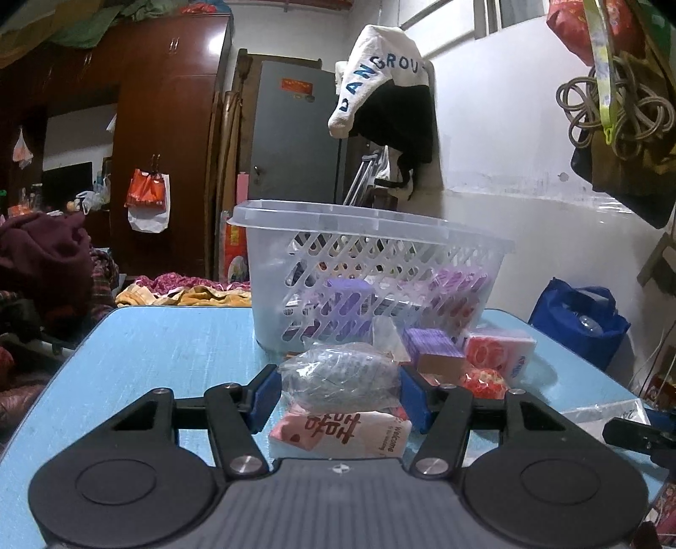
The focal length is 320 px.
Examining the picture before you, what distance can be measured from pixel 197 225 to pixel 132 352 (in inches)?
82.77

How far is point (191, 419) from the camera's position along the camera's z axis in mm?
88

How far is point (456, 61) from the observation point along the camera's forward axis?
0.978 m

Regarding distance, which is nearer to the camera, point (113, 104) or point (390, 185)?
point (390, 185)

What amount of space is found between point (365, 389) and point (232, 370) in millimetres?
159

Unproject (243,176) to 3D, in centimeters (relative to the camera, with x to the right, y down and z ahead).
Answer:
(-77.8, -101.5, 237.1)

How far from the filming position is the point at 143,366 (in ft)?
0.746

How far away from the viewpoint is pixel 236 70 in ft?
6.969

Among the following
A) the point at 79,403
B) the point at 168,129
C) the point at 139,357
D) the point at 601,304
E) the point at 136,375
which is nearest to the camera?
the point at 79,403

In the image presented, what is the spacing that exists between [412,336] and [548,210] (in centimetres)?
76.0

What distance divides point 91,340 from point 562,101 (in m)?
0.885

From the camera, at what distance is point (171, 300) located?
95.3 cm

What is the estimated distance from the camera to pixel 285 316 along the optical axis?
269 mm

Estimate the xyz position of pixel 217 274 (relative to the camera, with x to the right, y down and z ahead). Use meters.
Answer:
(-0.960, -0.203, 2.372)

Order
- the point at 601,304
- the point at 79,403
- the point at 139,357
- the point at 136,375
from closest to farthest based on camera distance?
the point at 79,403
the point at 136,375
the point at 139,357
the point at 601,304

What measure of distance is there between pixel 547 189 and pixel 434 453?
3.067ft

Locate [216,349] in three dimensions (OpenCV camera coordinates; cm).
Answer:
(-11.4, 4.6, 27.5)

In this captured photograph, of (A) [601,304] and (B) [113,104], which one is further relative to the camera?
(B) [113,104]

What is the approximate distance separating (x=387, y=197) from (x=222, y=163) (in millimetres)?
1467

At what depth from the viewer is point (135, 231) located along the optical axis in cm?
192.4

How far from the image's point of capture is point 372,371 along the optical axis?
13.0 cm

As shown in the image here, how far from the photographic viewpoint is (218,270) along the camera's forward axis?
2363 millimetres

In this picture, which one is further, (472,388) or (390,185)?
(390,185)
